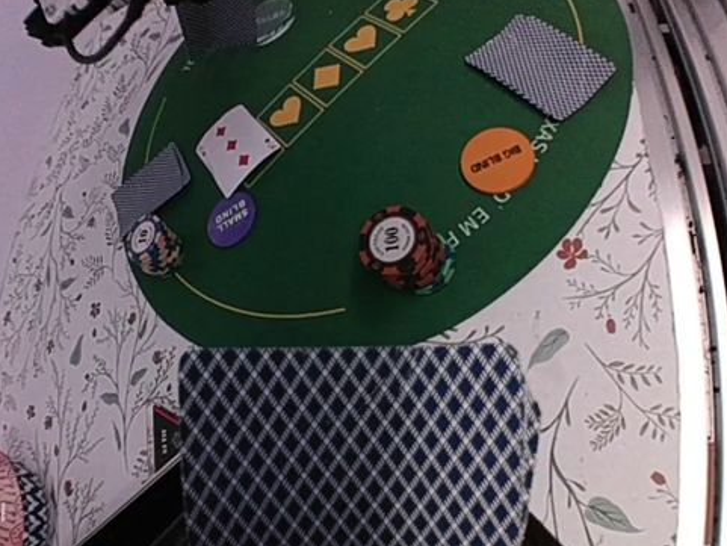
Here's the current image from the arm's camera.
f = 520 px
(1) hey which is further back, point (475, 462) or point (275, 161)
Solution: point (275, 161)
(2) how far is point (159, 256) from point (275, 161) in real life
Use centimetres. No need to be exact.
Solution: 12
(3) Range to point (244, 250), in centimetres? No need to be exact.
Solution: 38
